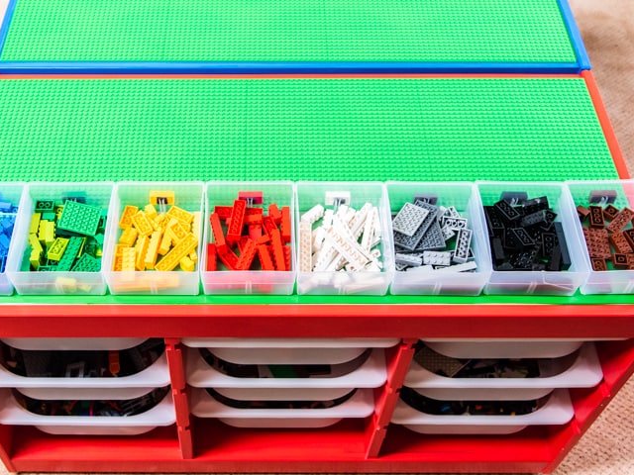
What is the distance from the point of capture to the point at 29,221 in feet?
4.55

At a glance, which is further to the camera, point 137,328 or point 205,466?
point 205,466

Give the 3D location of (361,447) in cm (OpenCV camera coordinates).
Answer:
(11, 52, 181)

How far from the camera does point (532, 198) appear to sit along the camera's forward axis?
149 cm

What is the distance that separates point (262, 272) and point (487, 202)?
50 cm

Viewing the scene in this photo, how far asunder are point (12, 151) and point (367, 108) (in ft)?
2.49

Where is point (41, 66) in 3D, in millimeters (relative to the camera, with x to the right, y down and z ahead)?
(-622, -385, 1633)

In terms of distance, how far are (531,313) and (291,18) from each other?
92 centimetres

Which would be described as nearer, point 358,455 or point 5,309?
point 5,309

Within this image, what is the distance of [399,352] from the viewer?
1.44 m

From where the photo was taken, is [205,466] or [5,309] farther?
[205,466]

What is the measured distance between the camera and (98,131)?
1.54 meters

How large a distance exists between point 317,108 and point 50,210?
605 mm

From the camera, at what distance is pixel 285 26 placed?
176cm

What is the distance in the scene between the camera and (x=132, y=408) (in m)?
1.72

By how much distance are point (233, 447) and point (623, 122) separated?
1.73 metres

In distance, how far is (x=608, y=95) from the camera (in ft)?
8.54

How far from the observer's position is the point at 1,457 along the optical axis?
173 centimetres

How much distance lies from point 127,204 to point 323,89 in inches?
20.4

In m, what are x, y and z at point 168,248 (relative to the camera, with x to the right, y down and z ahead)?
(-0.28, 0.02, 1.38)

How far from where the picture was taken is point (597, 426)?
77.0 inches
